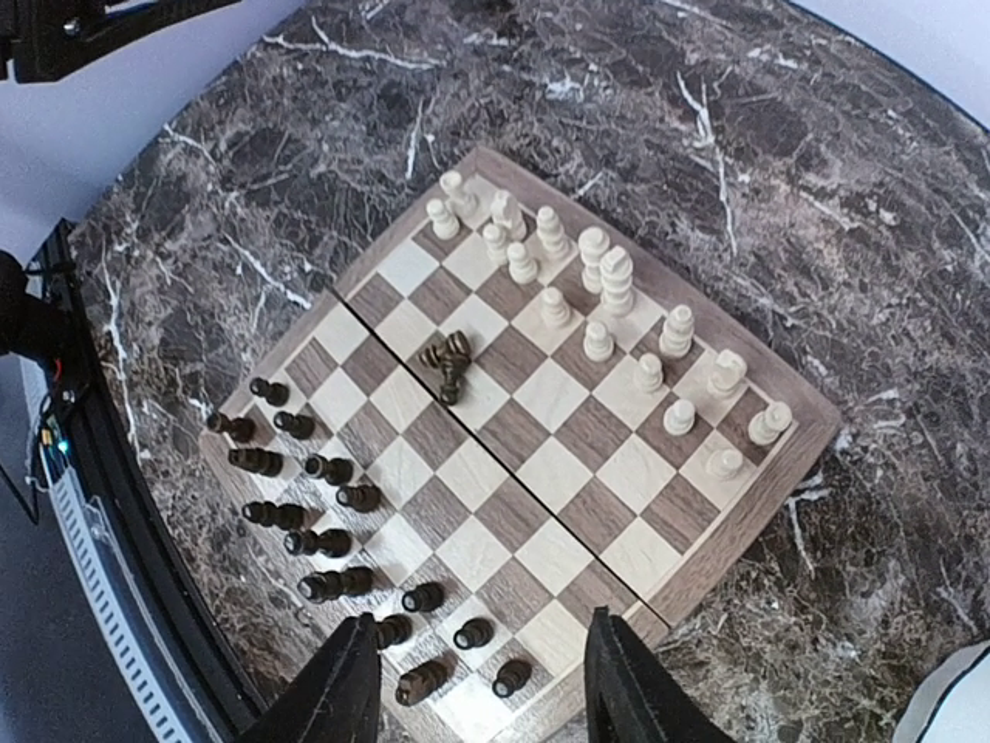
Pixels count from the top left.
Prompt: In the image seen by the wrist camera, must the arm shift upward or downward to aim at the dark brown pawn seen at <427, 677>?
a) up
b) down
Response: b

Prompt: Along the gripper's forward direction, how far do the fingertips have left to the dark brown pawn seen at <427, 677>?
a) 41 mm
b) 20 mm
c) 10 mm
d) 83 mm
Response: d

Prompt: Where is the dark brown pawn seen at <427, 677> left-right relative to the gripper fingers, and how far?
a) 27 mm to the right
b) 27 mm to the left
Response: b

